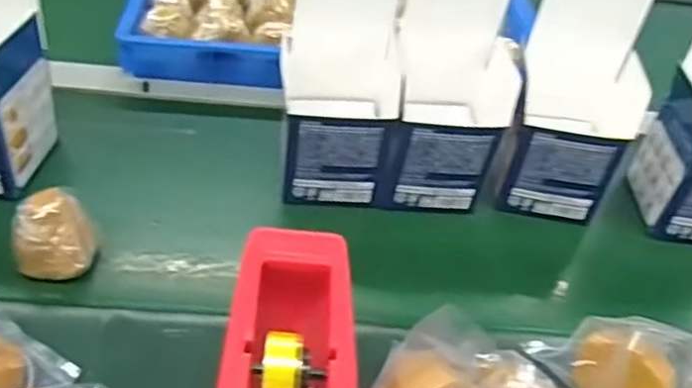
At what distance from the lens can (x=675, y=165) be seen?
0.550 metres

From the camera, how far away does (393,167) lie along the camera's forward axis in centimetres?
52.6

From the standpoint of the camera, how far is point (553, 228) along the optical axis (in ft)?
1.885

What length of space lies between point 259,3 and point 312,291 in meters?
0.388

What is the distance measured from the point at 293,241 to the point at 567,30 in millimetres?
298

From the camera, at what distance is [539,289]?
1.923 feet

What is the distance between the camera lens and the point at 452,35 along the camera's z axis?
21.29 inches

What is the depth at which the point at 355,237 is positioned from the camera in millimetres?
565

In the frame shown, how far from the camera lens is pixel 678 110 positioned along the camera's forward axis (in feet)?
1.810

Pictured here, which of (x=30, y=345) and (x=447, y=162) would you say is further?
(x=447, y=162)

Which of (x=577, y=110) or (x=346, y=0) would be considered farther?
(x=577, y=110)

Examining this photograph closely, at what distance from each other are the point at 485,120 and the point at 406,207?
106mm

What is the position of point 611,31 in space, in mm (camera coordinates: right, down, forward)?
(205, -127, 537)

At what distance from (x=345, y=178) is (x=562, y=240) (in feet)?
0.628

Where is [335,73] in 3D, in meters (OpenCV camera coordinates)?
(-0.009, -0.098, 0.549)

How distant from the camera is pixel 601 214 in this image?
645 mm

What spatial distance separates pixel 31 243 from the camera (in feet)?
1.443

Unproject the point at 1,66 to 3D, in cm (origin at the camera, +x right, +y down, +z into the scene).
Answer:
(-23.2, -8.6, 44.2)

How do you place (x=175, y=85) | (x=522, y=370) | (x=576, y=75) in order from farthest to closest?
(x=175, y=85), (x=576, y=75), (x=522, y=370)

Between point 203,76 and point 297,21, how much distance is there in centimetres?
14.7

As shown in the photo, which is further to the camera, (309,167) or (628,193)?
(628,193)

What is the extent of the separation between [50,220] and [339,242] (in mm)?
198

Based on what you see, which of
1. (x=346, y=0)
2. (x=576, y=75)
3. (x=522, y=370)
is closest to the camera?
(x=522, y=370)
